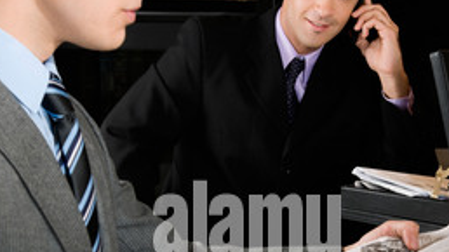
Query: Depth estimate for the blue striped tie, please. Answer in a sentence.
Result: The distance between the lens and the blue striped tie is 153 cm.
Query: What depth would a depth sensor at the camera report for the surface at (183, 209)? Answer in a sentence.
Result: Along the camera's viewing axis, the surface at (183, 209) is 243 cm out.
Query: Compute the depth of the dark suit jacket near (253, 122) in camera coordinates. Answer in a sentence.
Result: The depth of the dark suit jacket near (253, 122) is 238 cm.
